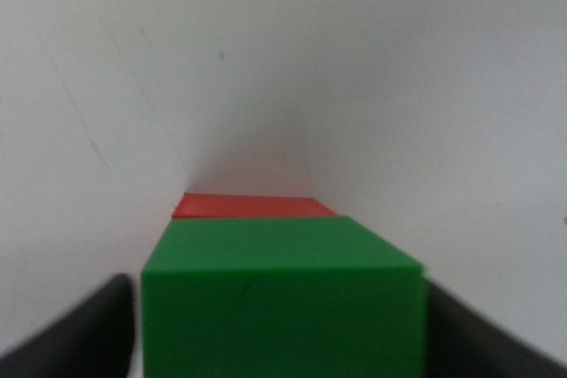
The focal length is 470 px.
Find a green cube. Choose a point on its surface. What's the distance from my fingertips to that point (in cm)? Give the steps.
Where the fingertips would meet: pixel (266, 314), depth ≈ 11.9 cm
Green cube: pixel (285, 297), depth ≈ 8.7 cm
Forward = object depth − fingertip depth = 8.7 − 11.9 = -3.2 cm
Right of the fingertips ≈ 0.2 cm
Down from the fingertips ≈ -1.1 cm
Straight-line distance = √(forward² + right² + down²) = √((-3.2)² + 0.2² + (-1.1)²) = 3.4 cm
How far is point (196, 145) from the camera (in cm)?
17.7
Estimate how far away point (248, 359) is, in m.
0.087
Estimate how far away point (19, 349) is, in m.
0.082
